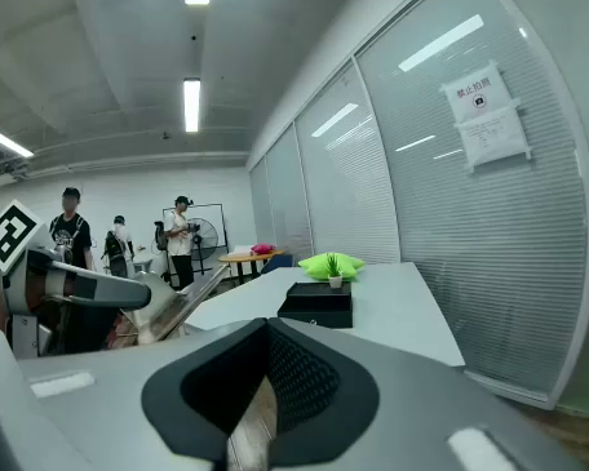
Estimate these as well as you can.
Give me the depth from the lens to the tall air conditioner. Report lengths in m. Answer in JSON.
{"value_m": null}
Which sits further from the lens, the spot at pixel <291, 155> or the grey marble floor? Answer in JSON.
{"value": null}
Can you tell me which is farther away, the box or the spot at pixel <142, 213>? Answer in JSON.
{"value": "spot at pixel <142, 213>"}
